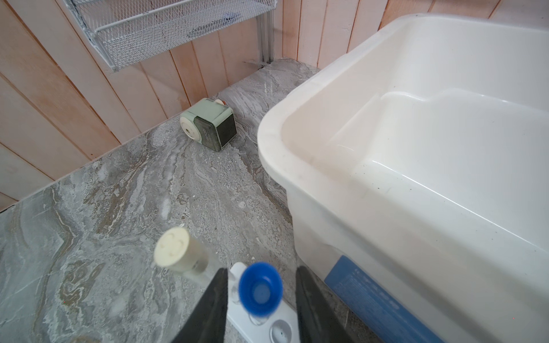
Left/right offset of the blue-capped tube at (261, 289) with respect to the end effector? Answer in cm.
right: 0.1cm
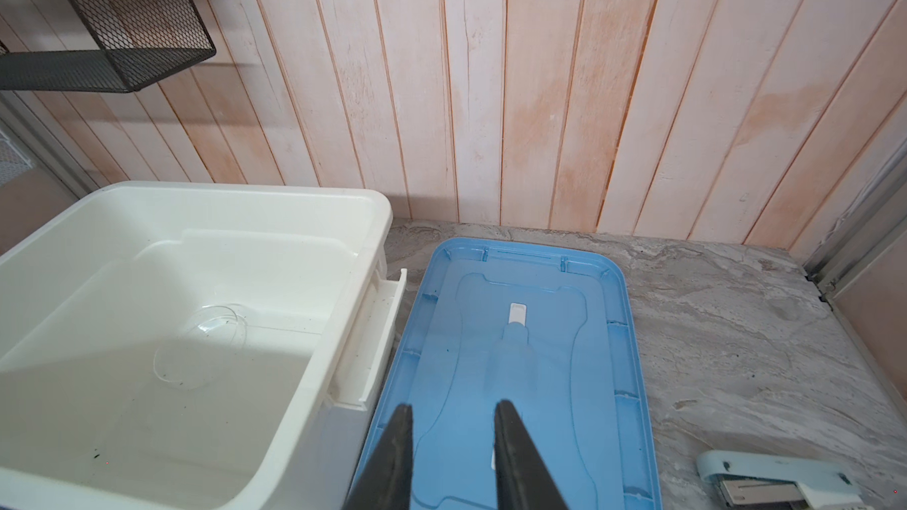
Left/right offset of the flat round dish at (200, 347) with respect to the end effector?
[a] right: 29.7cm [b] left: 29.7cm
b
